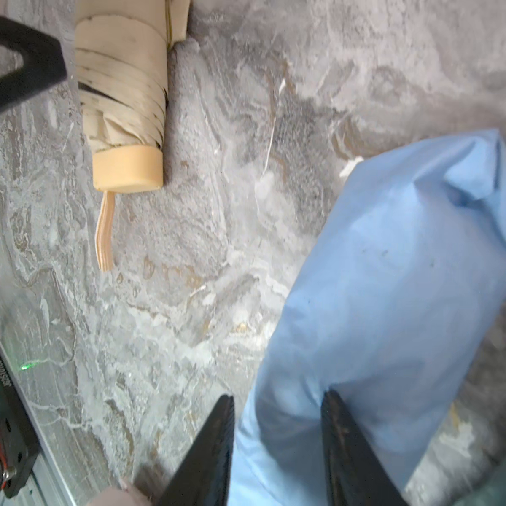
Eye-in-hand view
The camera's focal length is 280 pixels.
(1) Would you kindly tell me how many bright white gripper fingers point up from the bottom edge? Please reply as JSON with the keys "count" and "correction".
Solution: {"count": 2, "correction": "The fingers at the bottom edge are black, not bright white."}
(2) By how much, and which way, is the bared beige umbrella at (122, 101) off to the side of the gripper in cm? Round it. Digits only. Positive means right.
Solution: -10
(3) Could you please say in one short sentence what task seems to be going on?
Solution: The gripper seems to be reaching to pick up or handle the blue fabric item.
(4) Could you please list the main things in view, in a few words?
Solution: Blue fabric item, beige wrapped umbrella-like object, marbled surface, black gripper fingers
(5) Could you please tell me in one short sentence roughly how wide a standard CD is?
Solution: A standard CD is about 12 centimetres across.
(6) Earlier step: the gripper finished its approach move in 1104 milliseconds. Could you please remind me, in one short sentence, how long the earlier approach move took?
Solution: The approach move took 1104 milliseconds.
